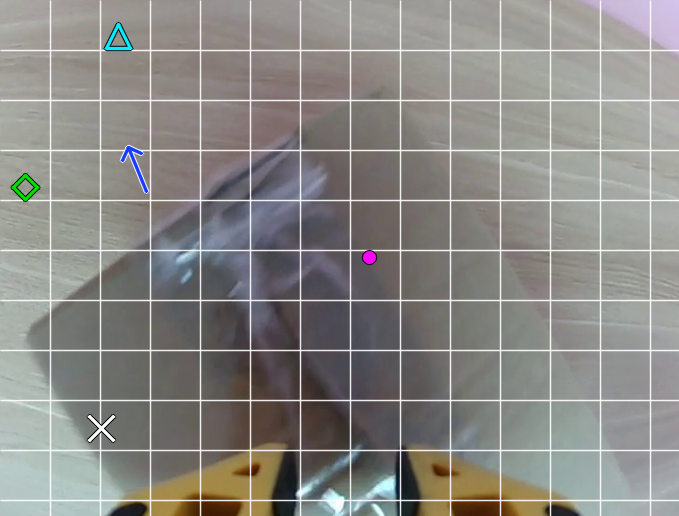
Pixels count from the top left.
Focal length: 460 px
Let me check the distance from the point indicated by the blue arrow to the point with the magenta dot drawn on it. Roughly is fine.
23 cm
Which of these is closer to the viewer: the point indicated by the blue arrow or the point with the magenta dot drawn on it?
the point with the magenta dot drawn on it
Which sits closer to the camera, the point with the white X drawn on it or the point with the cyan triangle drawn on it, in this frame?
the point with the white X drawn on it
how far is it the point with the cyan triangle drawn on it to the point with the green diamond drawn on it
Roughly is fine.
13 cm
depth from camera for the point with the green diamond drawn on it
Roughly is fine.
25 cm
